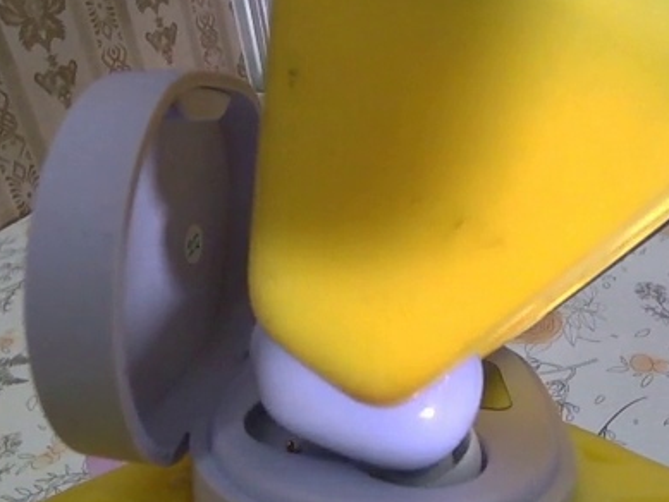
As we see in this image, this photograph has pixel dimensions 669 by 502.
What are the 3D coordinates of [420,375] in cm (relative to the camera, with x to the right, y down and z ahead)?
(0.6, 0.9, 5.0)

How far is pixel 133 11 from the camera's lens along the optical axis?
68.9 centimetres

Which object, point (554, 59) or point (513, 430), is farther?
point (513, 430)

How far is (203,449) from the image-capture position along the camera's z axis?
64 millimetres

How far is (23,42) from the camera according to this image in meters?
0.593

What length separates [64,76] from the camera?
2.074 feet

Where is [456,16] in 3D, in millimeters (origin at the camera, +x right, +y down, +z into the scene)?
(7, -13, 36)

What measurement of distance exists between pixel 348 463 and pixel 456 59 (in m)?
0.038

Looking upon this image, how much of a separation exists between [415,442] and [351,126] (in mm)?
29

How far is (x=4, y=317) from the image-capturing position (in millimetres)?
460

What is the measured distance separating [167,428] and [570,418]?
279mm

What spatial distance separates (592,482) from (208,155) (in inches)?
2.14

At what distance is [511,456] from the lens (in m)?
0.062

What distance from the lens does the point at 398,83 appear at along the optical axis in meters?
0.039

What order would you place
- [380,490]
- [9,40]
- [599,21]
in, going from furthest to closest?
[9,40] → [380,490] → [599,21]

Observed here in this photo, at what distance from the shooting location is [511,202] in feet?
0.129

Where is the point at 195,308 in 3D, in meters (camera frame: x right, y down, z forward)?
(-0.016, 0.007, 0.078)

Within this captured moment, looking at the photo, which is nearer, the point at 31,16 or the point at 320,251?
the point at 320,251

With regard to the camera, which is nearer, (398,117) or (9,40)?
(398,117)

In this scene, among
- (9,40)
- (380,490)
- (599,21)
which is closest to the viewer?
(599,21)

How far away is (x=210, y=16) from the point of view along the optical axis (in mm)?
786

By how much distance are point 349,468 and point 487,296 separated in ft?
0.078

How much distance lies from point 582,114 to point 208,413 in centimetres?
4.9
